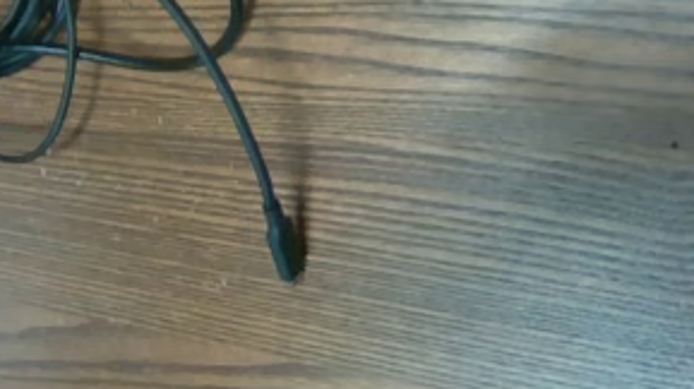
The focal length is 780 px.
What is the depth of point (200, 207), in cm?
31.2
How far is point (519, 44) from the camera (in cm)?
23.9
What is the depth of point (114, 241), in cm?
33.8
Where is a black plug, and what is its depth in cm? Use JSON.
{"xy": [286, 243], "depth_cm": 29.3}
